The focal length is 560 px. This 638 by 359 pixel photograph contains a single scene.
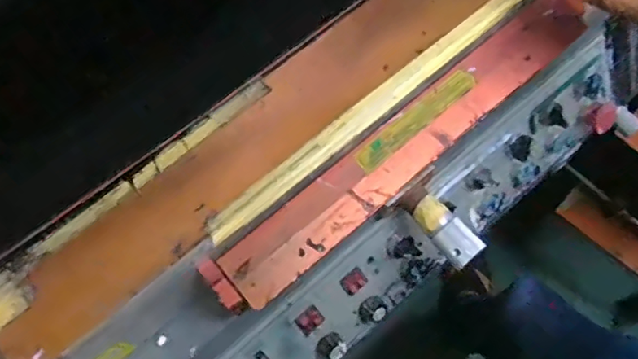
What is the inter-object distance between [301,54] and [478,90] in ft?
0.497

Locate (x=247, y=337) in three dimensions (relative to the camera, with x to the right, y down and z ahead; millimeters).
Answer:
(-66, 147, 527)

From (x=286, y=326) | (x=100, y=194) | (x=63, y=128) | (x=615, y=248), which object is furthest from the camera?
(x=615, y=248)

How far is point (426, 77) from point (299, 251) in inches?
7.04

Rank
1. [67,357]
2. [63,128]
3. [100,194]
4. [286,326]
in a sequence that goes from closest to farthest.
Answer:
[67,357] < [100,194] < [286,326] < [63,128]

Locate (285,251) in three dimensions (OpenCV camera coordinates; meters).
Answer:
(-0.025, 0.054, 0.428)

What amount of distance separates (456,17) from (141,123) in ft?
1.432

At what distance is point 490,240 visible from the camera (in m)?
1.209

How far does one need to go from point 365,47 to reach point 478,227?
296 mm

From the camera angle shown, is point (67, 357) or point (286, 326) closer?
point (67, 357)

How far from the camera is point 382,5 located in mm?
469

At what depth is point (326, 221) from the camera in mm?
437

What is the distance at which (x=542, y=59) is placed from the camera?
1.535 ft

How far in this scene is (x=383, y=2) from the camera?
46.9 centimetres

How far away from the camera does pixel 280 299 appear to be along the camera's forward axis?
0.532 m

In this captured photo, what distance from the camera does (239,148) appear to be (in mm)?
445

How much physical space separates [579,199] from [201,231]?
828mm

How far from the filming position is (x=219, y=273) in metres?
0.427

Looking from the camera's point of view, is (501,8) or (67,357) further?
(501,8)

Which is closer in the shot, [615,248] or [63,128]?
[63,128]

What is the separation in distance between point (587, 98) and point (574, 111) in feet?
0.090

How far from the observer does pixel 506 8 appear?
18.76 inches

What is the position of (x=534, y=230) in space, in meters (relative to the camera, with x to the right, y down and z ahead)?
(0.443, 0.105, 1.128)
